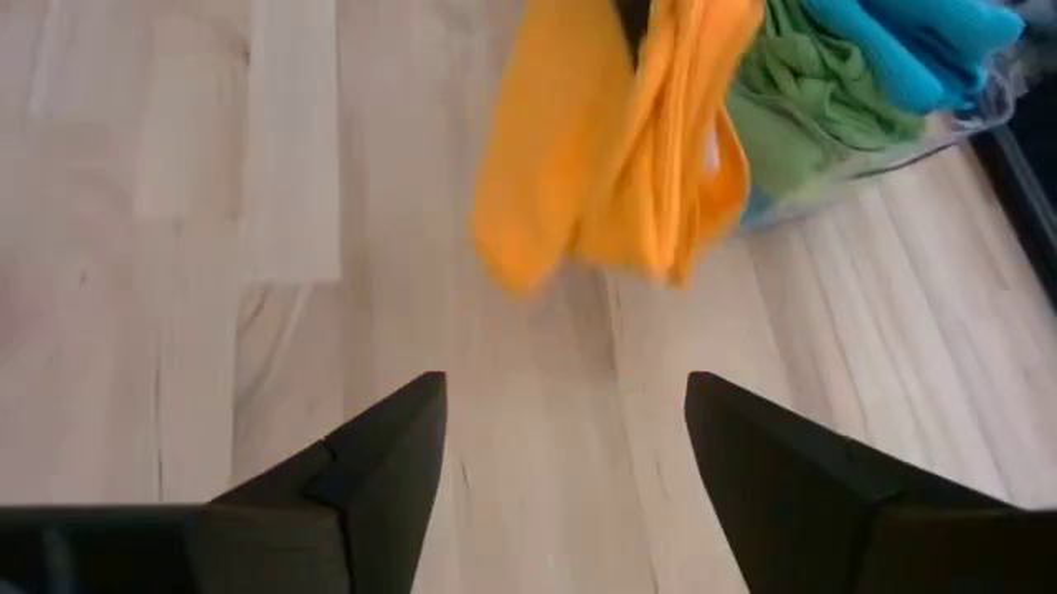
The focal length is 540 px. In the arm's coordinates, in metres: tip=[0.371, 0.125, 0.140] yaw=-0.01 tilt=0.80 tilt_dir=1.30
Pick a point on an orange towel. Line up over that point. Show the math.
Orange towel: at (585, 129)
Where the gripper would land: (459, 470)
Gap right in the picture ~ 0.018 m
Gap up in the picture ~ 0.096 m
Picture right, in the arm's axes = (cos(yaw), sin(yaw)) = (cos(-0.01), sin(-0.01)) = (1.000, -0.010)
Picture up, in the arm's axes = (-sin(yaw), cos(yaw)) = (0.010, 1.000)
Move = gap right * picture right + gap up * picture up = 0.018 * (1.000, -0.010) + 0.096 * (0.010, 1.000) = (0.019, 0.096) m
Goal = tip + move = (0.371, 0.125) + (0.019, 0.096) = (0.390, 0.221) m
Distance to move = sqrt(0.019**2 + 0.096**2) = 0.098 m
Lined up before the move (within 0.02 m)? 0.098 >= 0.02, so no
